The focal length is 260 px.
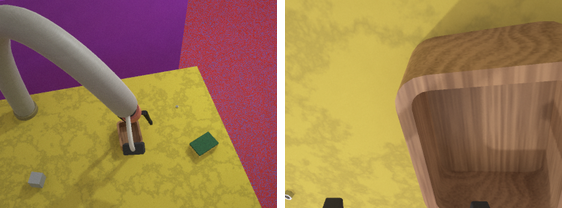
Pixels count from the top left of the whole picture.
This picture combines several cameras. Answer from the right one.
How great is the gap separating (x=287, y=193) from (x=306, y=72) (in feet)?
0.54

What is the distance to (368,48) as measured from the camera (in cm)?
14.0

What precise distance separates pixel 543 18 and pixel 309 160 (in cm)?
19.9

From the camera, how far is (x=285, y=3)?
0.13 m

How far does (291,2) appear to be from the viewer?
0.13 m

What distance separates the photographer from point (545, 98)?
0.14 meters

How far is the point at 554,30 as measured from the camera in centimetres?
11.3

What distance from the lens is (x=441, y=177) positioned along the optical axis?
0.587ft

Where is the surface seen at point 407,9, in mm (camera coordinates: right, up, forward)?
(-8, 45, 125)

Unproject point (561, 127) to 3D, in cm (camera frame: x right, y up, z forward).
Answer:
(6.5, -1.2, 13.0)

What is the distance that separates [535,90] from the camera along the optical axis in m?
0.14

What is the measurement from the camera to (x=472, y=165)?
0.599 ft

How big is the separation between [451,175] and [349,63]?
0.345 feet

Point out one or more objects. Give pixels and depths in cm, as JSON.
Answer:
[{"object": "nut", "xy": [288, 194], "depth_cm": 25.0}, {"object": "tray", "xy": [502, 125], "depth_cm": 15.7}]
